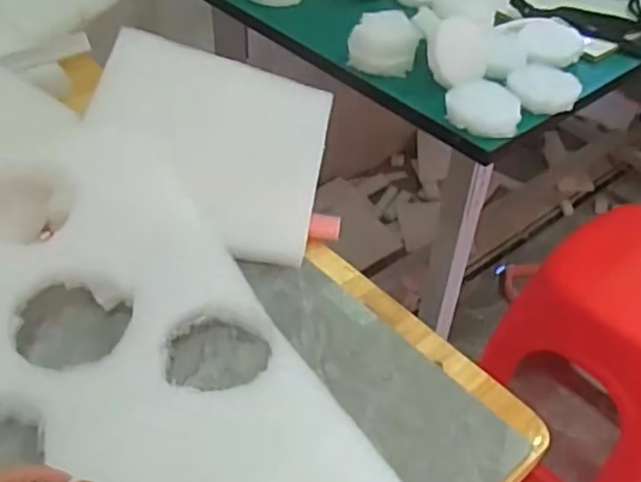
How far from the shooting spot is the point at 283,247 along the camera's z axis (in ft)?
1.888

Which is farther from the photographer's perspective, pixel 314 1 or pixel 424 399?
pixel 314 1

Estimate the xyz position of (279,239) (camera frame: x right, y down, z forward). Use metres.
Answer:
(-0.034, -0.001, 0.577)

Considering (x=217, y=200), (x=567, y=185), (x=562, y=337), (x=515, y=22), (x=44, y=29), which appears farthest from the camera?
(x=567, y=185)

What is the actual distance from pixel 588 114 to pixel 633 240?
1109mm

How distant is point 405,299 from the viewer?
1504mm

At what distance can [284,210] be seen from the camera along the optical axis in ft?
1.950

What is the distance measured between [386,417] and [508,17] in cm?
62.2

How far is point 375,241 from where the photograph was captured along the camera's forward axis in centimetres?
165.3

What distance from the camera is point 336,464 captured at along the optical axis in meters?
0.435

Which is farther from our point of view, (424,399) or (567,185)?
(567,185)

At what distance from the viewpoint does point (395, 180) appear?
1.838 metres

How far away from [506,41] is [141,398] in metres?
0.629

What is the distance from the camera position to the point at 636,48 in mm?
881

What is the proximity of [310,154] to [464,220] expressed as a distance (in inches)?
11.93

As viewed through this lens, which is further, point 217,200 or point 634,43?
point 634,43

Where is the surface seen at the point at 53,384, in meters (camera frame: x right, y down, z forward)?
(-0.181, 0.097, 0.464)

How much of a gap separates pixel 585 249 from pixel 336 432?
0.683 metres

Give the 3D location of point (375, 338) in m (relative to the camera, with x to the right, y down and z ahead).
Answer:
(0.043, 0.077, 0.541)

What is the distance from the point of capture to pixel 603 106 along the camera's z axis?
198.2 cm

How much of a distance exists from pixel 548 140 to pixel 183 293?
166.4 cm

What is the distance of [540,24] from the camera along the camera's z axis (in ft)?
2.858

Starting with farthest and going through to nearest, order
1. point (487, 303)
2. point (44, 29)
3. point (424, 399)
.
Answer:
point (487, 303) → point (44, 29) → point (424, 399)
